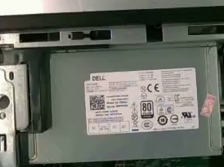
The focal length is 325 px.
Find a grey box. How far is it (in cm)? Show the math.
Location: (135, 102)
Edges: (121, 48), (126, 159)
Apparent size = sqrt((126 - 121)**2 + (159 - 48)**2) = 111 px
Actual size ~ 7.6 cm
Distance = focal length * actual size / apparent size = 325 * 7.6 / 111 = 22.3 cm
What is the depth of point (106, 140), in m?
0.22
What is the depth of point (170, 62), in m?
0.22
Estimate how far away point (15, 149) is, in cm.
20.8
